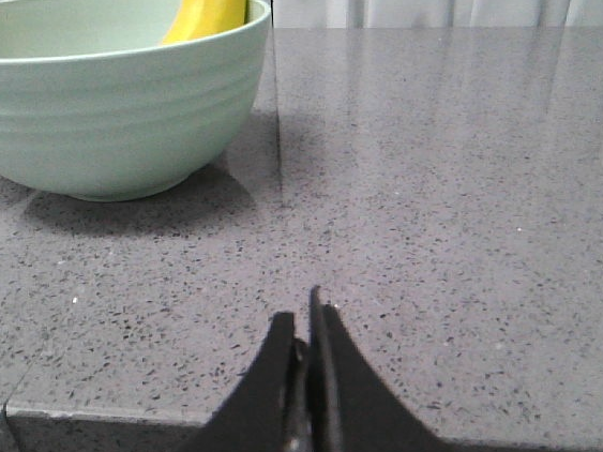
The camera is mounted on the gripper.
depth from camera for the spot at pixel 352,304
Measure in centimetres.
about 22.9 cm
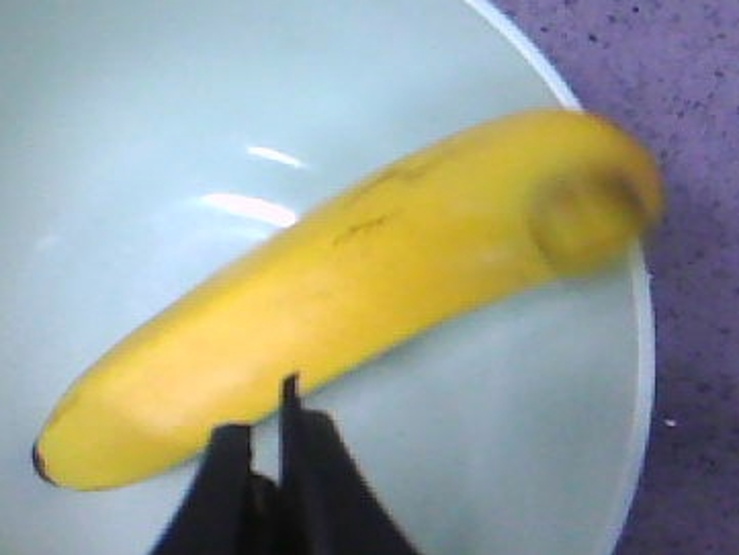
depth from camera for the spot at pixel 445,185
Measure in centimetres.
about 22.5 cm
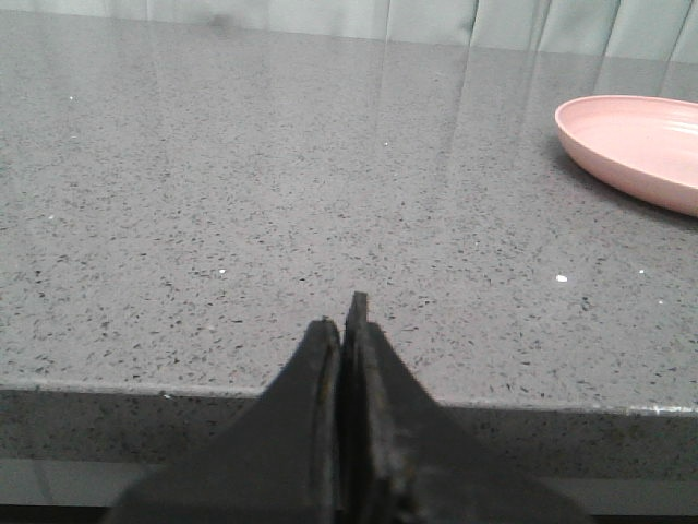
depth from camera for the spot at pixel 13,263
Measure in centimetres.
about 23.4 cm
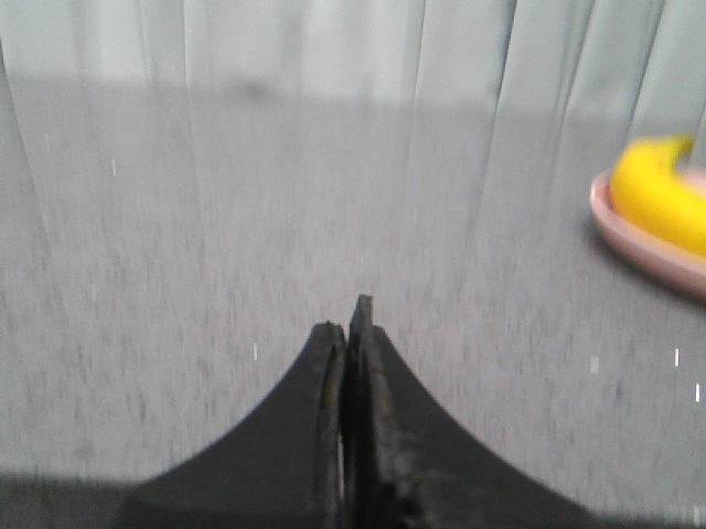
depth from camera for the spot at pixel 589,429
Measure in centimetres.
about 21.5 cm
